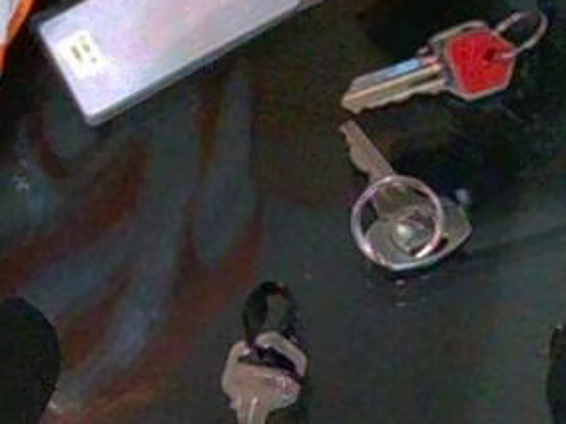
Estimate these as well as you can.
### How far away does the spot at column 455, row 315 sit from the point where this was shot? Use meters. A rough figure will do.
Roughly 0.23 m from the viewpoint.

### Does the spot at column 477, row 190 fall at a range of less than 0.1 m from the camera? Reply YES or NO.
NO

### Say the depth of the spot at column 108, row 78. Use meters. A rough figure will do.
It's 0.28 m away.

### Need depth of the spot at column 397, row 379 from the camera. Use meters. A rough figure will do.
Its depth is about 0.22 m.

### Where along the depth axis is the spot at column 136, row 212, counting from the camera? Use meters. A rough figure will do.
Roughly 0.26 m from the viewpoint.

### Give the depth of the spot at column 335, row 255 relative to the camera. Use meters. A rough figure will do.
0.24 m or so.

